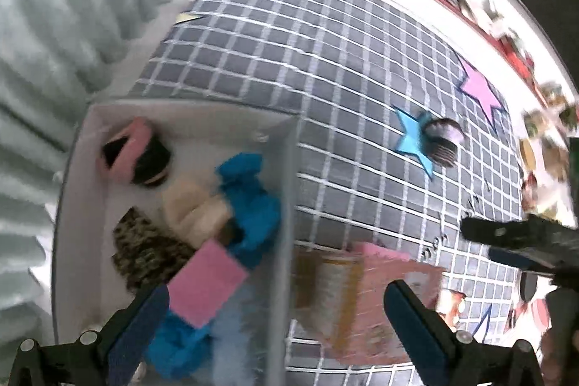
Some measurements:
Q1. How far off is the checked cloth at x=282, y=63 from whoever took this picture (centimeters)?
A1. 32.5 centimeters

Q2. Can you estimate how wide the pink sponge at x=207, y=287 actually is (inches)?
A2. 1.8 inches

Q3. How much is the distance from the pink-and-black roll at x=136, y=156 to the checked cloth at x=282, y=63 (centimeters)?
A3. 23.8 centimeters

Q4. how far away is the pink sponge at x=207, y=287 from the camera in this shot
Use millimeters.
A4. 200 millimeters

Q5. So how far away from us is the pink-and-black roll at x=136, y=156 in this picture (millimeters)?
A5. 222 millimeters

